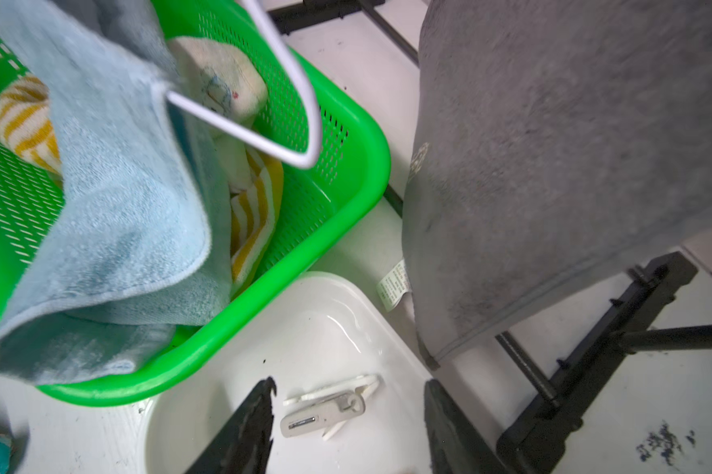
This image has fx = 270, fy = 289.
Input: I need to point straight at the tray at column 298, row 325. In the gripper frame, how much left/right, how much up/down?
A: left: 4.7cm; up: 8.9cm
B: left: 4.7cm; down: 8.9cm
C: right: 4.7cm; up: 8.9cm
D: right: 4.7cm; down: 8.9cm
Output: B
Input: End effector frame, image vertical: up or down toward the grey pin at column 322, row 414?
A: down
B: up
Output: A
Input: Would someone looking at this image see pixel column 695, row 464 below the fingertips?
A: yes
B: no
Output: A
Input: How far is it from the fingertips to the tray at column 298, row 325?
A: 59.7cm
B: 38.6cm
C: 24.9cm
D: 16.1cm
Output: D
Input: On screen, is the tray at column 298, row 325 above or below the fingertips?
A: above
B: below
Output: A
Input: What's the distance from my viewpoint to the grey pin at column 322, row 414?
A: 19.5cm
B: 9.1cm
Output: A
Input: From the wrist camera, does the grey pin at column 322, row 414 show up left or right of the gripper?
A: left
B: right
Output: A
